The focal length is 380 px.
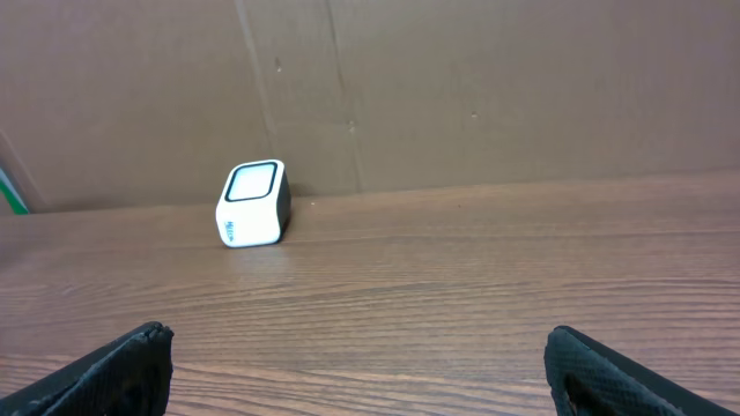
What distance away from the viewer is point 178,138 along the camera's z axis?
0.694m

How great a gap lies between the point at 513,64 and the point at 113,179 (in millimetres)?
790

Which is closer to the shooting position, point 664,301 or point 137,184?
point 664,301

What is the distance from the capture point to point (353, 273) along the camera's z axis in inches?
17.56

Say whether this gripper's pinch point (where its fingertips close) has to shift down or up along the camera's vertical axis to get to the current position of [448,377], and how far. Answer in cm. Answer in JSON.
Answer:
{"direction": "down", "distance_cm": 10.2}

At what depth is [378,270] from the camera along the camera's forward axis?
44.1 centimetres

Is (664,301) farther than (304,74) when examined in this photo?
No

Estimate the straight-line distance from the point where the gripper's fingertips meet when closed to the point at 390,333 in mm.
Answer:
270

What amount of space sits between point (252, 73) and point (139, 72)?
0.216m

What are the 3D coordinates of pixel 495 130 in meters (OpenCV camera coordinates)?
(0.196, -0.117, 0.571)

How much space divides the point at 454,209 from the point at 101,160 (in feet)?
2.336

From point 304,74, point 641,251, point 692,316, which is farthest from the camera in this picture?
point 304,74

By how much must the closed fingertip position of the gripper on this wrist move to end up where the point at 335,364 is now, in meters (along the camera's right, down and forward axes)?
(-0.027, 0.103, 0.232)

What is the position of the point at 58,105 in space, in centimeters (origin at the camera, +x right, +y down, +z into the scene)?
(-59.9, -19.6, 72.1)

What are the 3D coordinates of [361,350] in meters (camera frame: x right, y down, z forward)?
(-0.005, 0.130, 0.337)

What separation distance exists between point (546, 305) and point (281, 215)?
1.199 feet

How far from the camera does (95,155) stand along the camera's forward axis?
2.487 ft

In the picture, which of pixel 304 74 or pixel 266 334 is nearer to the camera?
pixel 266 334

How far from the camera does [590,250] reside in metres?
0.416

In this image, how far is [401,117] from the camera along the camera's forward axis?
1.940 ft

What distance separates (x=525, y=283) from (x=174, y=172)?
0.661 m

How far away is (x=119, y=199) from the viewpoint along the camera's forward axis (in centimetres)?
79.9

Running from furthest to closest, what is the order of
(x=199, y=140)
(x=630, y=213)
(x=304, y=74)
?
(x=199, y=140) > (x=304, y=74) > (x=630, y=213)

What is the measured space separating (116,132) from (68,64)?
135 millimetres

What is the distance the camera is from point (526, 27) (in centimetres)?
50.1

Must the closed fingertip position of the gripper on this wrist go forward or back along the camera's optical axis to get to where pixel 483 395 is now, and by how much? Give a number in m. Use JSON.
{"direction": "forward", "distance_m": 0.184}

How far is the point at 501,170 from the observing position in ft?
1.964
